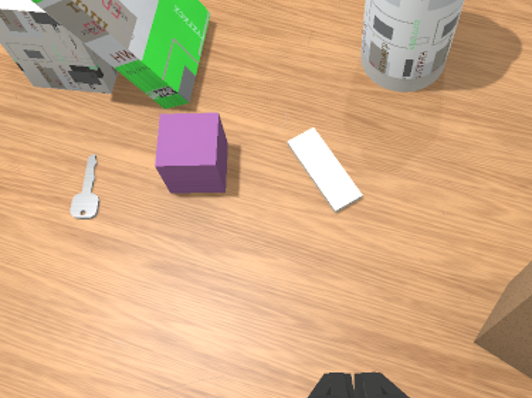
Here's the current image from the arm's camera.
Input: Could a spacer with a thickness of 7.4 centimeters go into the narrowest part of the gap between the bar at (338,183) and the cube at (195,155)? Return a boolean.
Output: false
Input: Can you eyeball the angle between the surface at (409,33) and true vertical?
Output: about 0°
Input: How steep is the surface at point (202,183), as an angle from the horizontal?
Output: about 90°
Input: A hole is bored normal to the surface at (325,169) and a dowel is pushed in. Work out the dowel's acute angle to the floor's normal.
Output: about 0°
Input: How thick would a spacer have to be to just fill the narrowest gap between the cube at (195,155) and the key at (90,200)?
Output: about 4.9 centimeters
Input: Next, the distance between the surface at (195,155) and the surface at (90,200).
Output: about 8.7 centimeters
